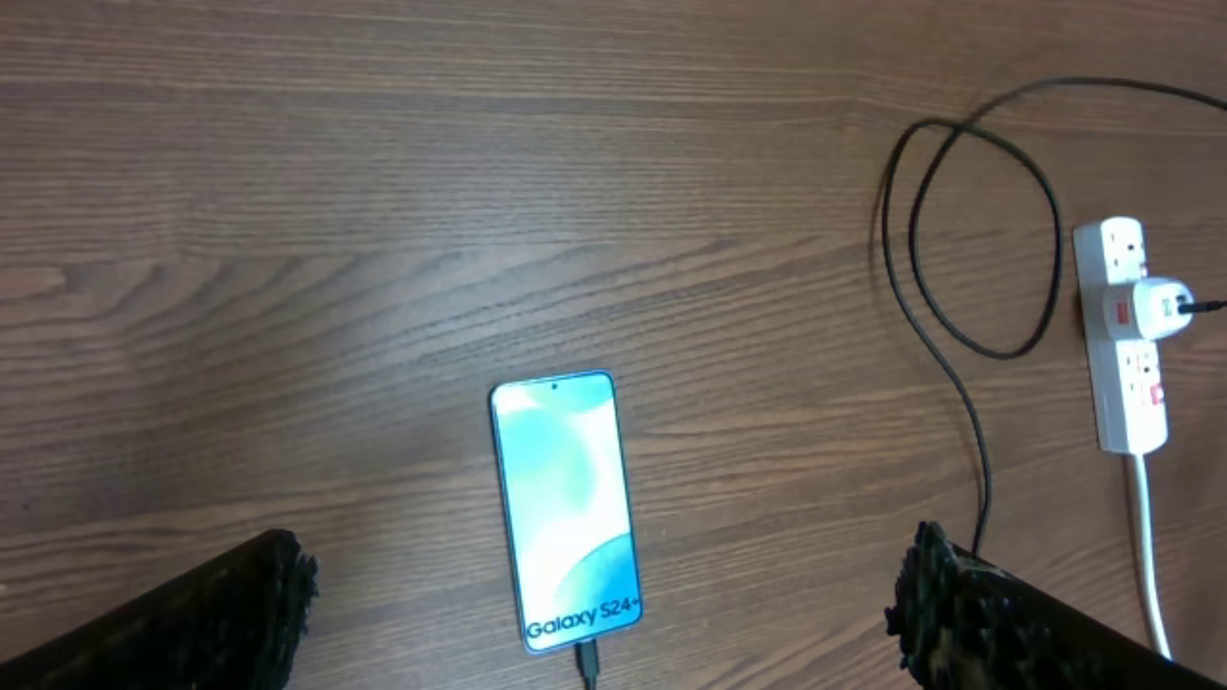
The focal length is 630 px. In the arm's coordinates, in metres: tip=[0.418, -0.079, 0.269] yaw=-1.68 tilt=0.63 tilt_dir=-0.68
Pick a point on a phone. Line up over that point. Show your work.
Phone: pixel (556, 413)
Going straight down, the gripper lands at: (434, 433)
Error right in the image ~ 0.068 m
Error up in the image ~ 0.011 m
Image right, in the arm's axes = (cos(yaw), sin(yaw)) = (cos(-1.68), sin(-1.68)) = (-0.109, -0.994)
Image up, in the arm's axes = (-sin(yaw), cos(yaw)) = (0.994, -0.109)
Move = error right * image right + error up * image up = 0.068 * (-0.109, -0.994) + 0.011 * (0.994, -0.109) = (0.004, -0.069) m
Target = tip + move = (0.418, -0.079) + (0.004, -0.069) = (0.422, -0.148) m
Length of the move = sqrt(0.004**2 + (-0.069)**2) = 0.069 m
Lined up before moving (within 0.02 m)? 0.069 >= 0.02, so no
